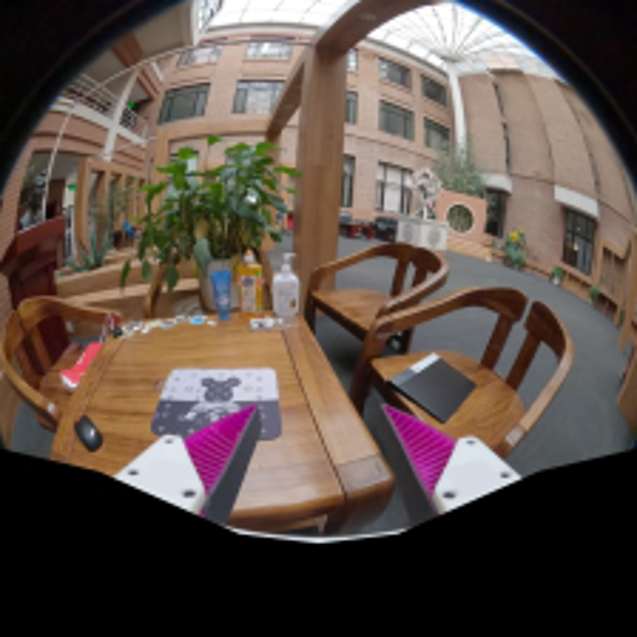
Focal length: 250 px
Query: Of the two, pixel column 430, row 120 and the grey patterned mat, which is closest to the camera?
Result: the grey patterned mat
